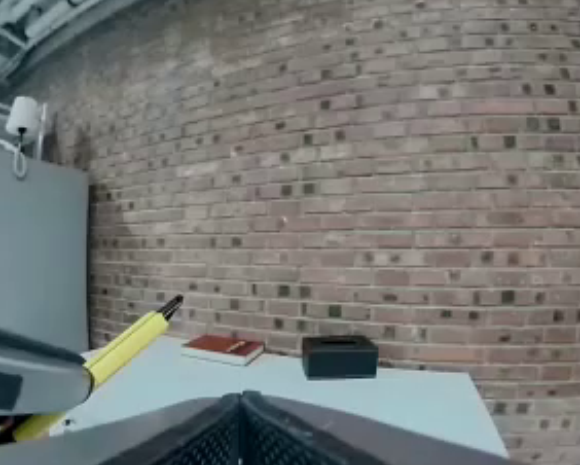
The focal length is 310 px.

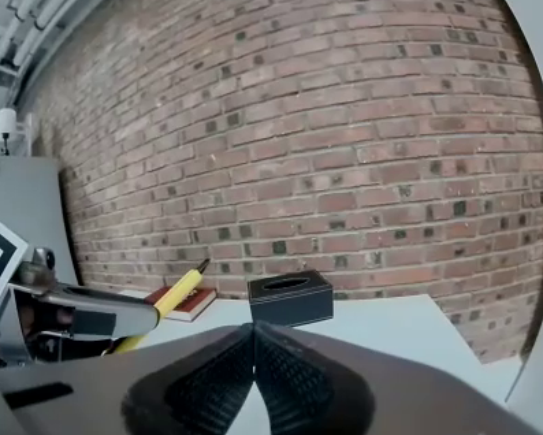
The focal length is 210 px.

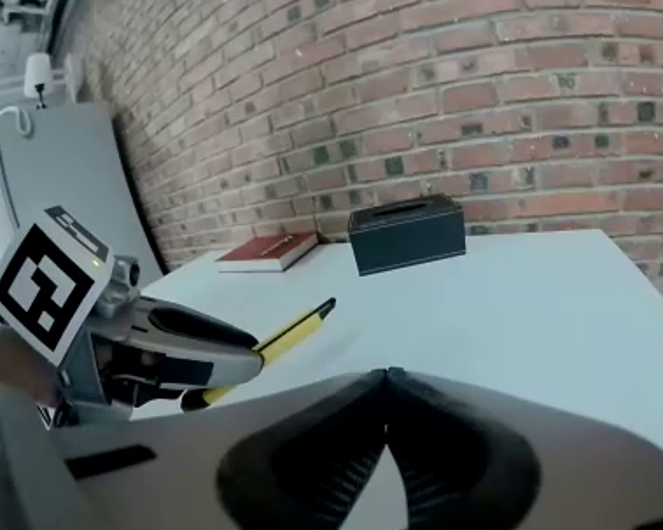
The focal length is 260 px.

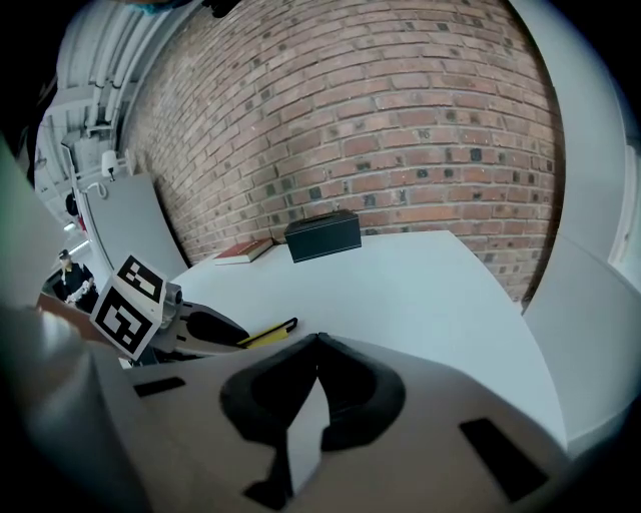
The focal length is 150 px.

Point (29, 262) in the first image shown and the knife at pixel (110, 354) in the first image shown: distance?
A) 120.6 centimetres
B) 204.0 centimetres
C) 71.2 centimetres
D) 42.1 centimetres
A)
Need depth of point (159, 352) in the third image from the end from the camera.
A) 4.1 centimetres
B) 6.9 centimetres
B)
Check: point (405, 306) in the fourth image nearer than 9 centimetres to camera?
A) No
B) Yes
A)
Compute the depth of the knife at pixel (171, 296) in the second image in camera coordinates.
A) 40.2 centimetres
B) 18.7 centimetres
B)
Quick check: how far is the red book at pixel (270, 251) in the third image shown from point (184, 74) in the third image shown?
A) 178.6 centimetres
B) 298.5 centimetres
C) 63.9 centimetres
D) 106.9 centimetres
C)
